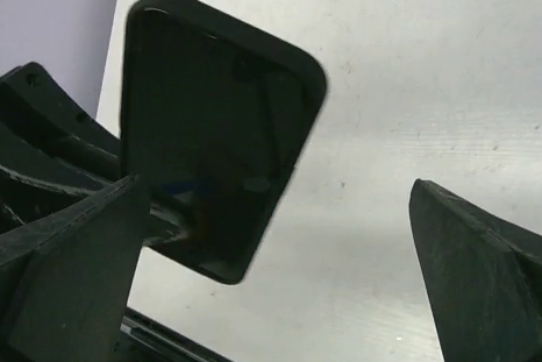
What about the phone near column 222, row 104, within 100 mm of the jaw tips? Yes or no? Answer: yes
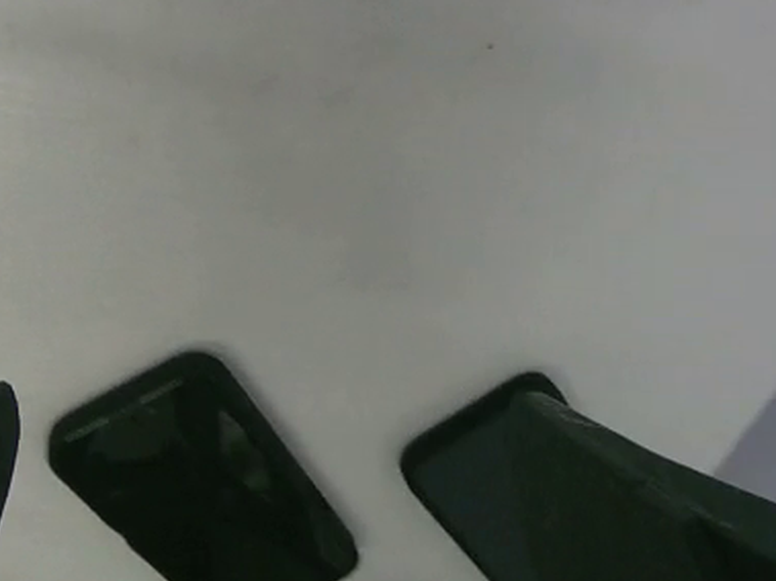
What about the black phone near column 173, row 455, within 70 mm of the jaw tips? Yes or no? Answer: no
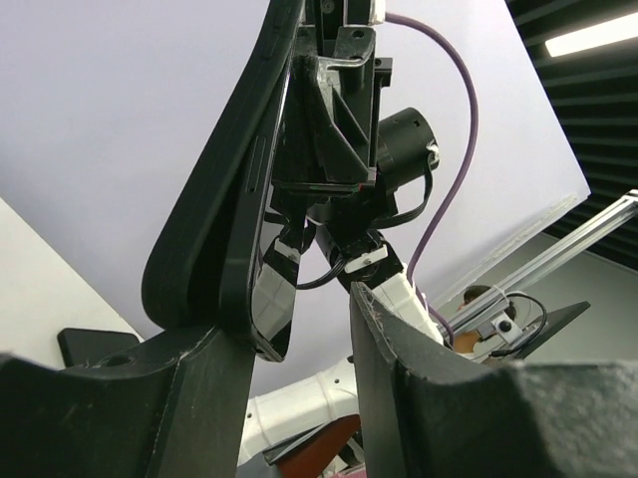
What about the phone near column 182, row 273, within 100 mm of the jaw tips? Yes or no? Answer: yes
